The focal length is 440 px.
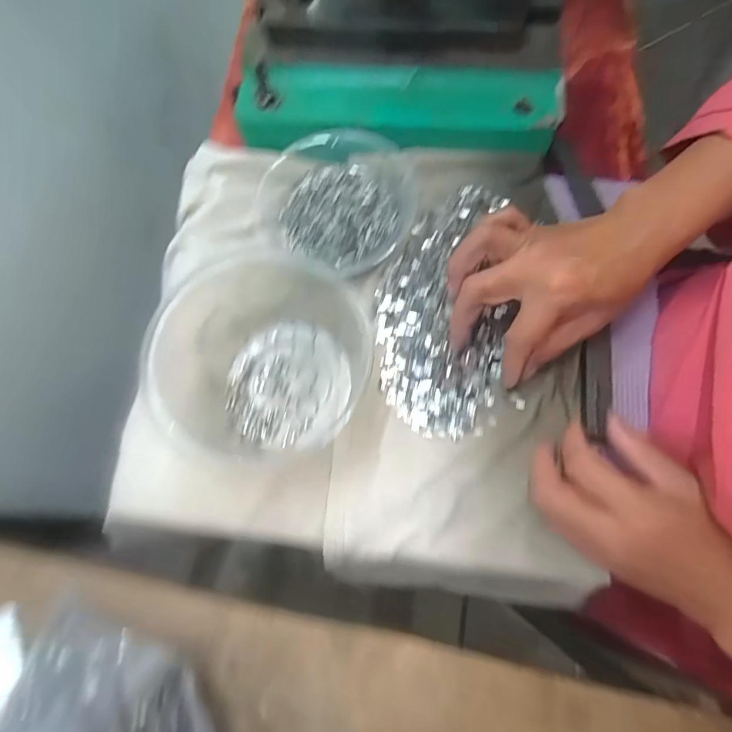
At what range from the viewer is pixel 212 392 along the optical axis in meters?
0.344

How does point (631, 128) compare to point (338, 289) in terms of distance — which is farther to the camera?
point (631, 128)

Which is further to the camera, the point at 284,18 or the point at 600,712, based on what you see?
the point at 284,18

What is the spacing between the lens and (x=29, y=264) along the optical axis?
53.9 centimetres

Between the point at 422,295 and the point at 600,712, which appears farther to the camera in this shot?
the point at 422,295

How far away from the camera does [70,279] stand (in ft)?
1.832

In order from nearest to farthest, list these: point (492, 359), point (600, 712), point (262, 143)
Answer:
1. point (600, 712)
2. point (492, 359)
3. point (262, 143)

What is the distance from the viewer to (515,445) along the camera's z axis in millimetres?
306

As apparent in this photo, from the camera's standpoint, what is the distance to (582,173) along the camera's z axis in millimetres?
382

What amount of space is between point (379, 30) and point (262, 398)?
300 millimetres

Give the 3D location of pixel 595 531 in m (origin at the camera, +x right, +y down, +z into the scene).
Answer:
(0.130, 0.094, 0.251)

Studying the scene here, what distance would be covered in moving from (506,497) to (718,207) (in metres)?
0.223

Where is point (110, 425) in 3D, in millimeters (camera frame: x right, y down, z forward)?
(-332, 77, 575)

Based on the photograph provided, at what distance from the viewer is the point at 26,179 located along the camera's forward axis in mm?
530

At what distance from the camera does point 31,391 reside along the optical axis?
1.783ft

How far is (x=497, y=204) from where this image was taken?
36.5 centimetres

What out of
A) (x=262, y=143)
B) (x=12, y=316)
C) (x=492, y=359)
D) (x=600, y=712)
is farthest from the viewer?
(x=12, y=316)

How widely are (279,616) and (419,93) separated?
386mm

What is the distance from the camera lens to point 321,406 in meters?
0.339

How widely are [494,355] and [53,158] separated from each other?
0.579 m

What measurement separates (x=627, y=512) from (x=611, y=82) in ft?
1.320

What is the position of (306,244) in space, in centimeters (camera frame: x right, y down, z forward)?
(-4.7, -9.7, 35.1)

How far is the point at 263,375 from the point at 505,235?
8.03 inches
